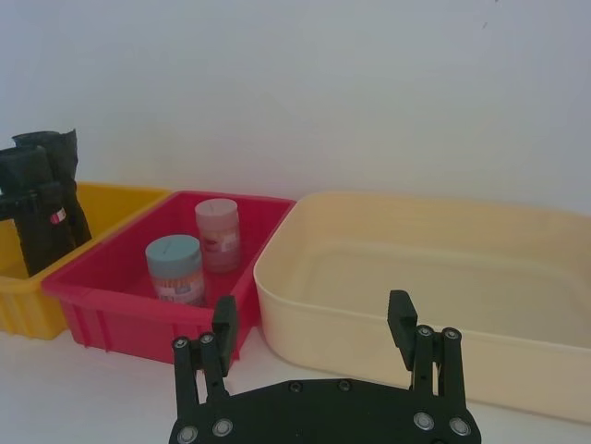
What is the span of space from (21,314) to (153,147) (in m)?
0.289

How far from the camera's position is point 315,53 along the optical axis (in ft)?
1.391

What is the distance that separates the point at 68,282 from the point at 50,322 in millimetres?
51

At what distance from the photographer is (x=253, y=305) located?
1.099 ft

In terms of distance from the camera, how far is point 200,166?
0.541m

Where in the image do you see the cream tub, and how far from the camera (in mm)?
(313, 315), 269 mm

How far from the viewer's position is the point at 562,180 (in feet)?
1.293

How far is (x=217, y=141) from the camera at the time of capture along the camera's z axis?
51.5 cm

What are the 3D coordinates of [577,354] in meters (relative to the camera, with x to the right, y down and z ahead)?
(0.180, 0.083, 0.227)

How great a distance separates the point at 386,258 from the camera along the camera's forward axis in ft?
1.445

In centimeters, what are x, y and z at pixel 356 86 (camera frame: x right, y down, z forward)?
(7.6, -15.9, 42.5)

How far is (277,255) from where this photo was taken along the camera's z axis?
366 mm

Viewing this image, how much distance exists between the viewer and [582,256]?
38.8cm

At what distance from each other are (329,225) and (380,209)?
6.7 cm

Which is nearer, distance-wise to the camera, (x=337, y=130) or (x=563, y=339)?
(x=563, y=339)

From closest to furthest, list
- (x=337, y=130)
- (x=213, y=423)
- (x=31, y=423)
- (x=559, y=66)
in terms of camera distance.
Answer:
(x=213, y=423)
(x=31, y=423)
(x=559, y=66)
(x=337, y=130)

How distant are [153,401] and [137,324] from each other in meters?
0.063

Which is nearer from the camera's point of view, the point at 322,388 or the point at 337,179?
the point at 322,388
